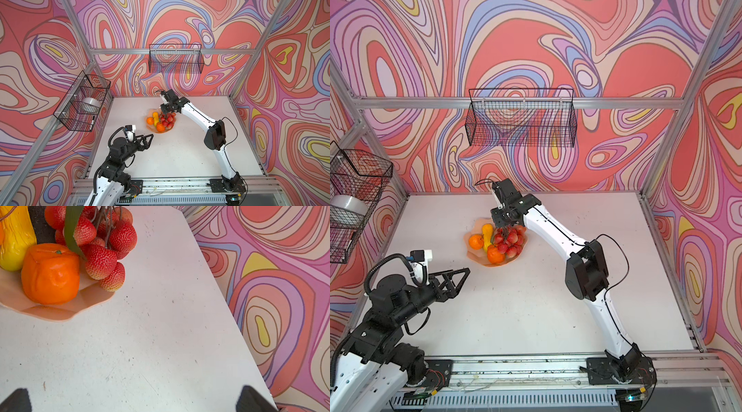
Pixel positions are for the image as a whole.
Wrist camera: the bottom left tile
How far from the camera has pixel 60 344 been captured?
0.307 meters

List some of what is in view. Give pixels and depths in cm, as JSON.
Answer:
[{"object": "yellow elongated fruit", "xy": [10, 220], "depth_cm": 25.3}, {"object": "black avocado", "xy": [39, 220], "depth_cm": 29.7}]

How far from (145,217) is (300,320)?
0.542 meters

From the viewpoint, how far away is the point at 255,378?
731 millimetres

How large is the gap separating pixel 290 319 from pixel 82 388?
679mm

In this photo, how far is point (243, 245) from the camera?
85.4cm

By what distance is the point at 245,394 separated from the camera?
10.9 cm

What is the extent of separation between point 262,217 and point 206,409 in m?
0.628

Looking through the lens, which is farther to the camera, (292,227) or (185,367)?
(292,227)

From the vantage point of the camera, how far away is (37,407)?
26.1cm

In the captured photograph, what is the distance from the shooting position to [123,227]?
0.964 feet

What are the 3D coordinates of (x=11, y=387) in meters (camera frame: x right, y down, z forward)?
(-0.172, 0.082, 0.246)

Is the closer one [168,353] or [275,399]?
[168,353]

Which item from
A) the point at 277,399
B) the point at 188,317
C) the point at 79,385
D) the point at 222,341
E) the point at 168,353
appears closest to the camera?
the point at 79,385

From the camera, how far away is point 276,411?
0.091 m

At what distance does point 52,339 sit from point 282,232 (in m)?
0.762

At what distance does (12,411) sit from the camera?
7.9cm

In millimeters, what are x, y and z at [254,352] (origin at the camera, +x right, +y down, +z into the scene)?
(289, 128, 848)
